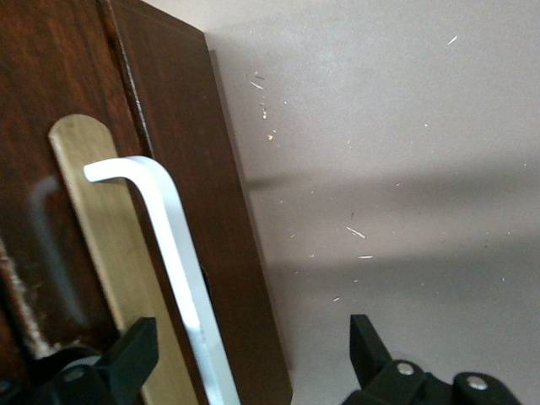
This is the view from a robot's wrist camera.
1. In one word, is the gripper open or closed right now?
Open
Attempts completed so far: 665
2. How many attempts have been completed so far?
So far, 665 attempts have been completed.
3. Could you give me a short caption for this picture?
A robot gripper is close to a pale handle on a dark brown wooden panel.
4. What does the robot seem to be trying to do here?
It seems to be reaching for the handle to open a door or cabinet.
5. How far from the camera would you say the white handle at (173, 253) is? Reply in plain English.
Approximately 12.9 centimetres.
